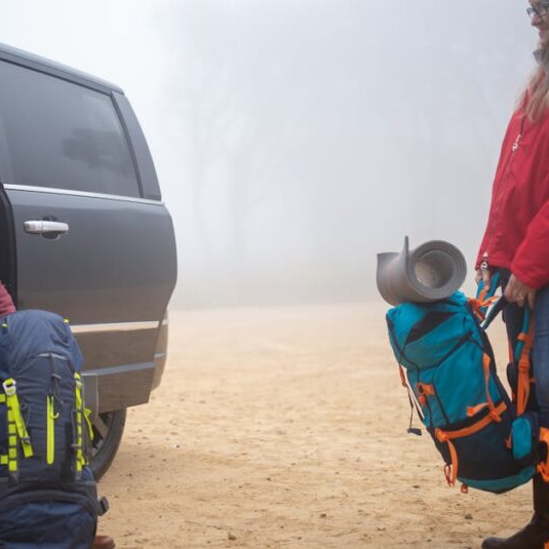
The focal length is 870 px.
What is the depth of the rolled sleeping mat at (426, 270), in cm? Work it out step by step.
Endpoints: (375, 270), (467, 270)
Actual size ≈ 31.6 cm
Size in pixels = 467 - 375 = 92 px
Distance = focal length · actual size / size in pixels = 870 · 31.6 / 92 = 298.8 cm
